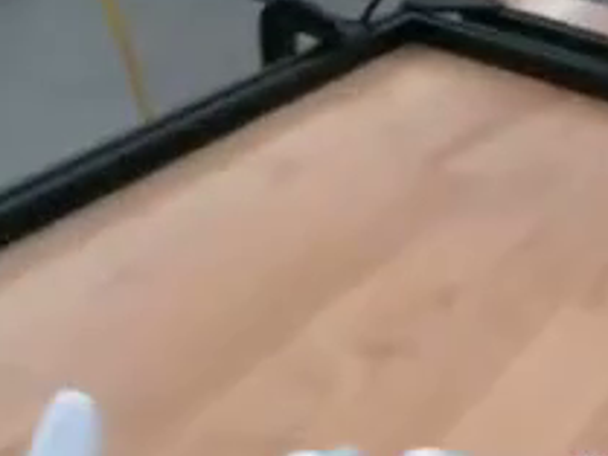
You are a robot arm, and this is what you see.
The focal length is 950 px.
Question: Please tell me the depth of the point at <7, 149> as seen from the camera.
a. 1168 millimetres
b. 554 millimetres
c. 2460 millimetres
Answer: c

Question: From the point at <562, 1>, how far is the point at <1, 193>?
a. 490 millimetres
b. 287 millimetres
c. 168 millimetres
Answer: a

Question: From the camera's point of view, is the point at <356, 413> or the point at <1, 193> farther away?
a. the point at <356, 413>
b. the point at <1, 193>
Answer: b

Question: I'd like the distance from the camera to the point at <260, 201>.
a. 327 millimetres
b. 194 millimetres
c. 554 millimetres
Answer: c

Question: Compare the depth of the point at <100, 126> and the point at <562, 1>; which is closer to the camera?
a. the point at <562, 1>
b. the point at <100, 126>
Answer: a

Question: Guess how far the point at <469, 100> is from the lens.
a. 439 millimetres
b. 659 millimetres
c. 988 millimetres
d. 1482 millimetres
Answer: b

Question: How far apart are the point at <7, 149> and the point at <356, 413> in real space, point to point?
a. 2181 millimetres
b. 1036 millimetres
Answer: a

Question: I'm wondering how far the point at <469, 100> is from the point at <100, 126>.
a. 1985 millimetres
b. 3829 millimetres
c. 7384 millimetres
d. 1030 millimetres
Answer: a

